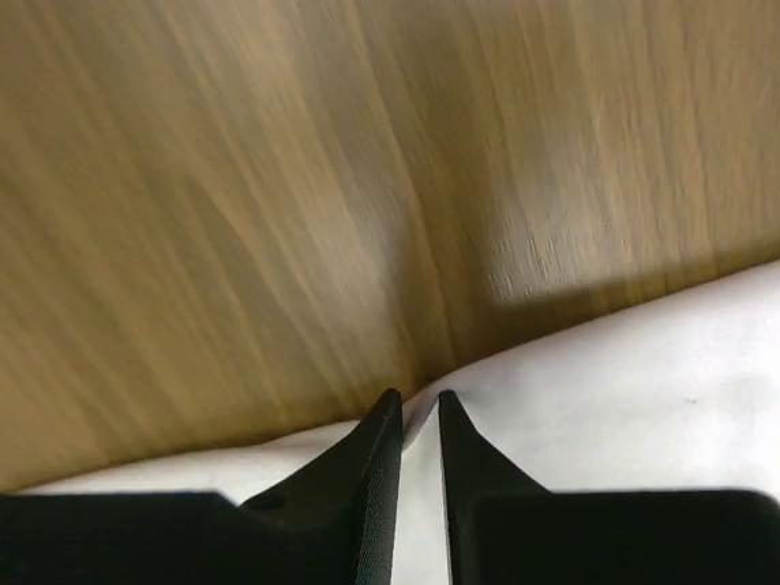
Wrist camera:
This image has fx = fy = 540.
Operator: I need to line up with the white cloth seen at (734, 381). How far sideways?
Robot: 0.092 m right
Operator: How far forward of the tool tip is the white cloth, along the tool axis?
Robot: ~0.007 m
